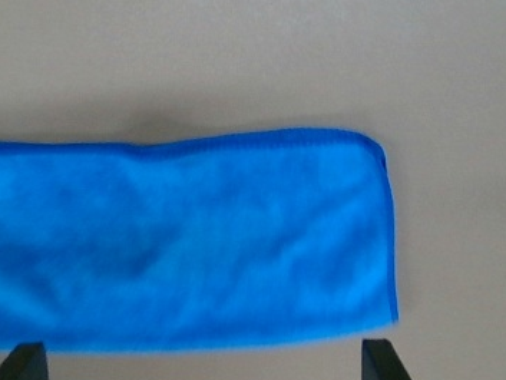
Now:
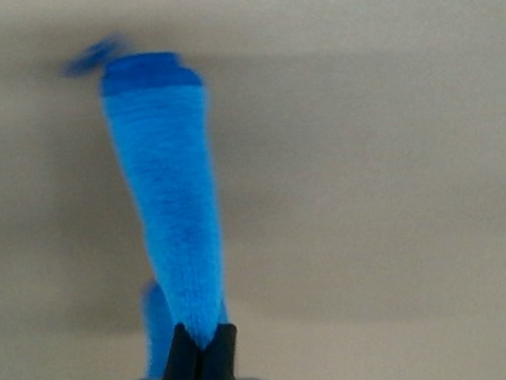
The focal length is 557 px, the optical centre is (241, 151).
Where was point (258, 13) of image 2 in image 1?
[113, 94]
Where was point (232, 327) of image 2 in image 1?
on the gripper
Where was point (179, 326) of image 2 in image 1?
on the gripper
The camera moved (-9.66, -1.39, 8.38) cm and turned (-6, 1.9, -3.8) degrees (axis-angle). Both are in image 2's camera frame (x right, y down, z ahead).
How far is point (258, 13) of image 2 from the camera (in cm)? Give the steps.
In image 1: (113, 94)
Lens distortion: small
Without the rotation = (113, 94) rotated by (6, -1.9, 3.8) degrees = (97, 24)
Shift in x = 97 − 258 = -161 px
Pixels from centre = 97 − 241 = -144 px
Depth = (focal length × move right − pixels from centre × move ahead) ÷ shift = (557 × (-9.66) − (-144) × 8.38) ÷ (-161) = (-5380.62 − (-1206.72)) ÷ (-161) = -4173.9 ÷ (-161) = 25.9 cm
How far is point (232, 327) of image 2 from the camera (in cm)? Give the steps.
In image 1: it moves with the camera, so can't triangulate
Estimated depth ≈ 15.9 cm
